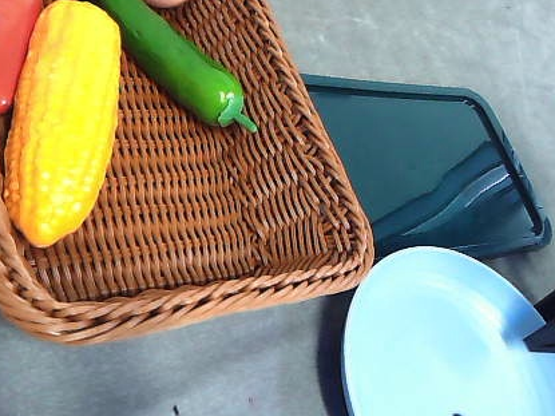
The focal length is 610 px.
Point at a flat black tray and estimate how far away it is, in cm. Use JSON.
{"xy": [413, 142], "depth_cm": 50.1}
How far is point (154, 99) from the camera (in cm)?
36.7
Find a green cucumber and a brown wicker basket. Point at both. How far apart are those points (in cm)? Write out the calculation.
Green cucumber: pixel (166, 50), depth ≈ 35.4 cm
Brown wicker basket: pixel (161, 308), depth ≈ 25.1 cm
Offset across the image ≈ 14.8 cm
Depth offset = 35.4 − 25.1 = 10.3 cm
Total distance = √(offset across the image² + depth offset²) = √(14.8² + 10.3²) = 18.0 cm
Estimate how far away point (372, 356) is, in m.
0.379
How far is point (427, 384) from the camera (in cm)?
39.3
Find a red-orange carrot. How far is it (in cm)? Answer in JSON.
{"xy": [10, 22], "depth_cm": 30.3}
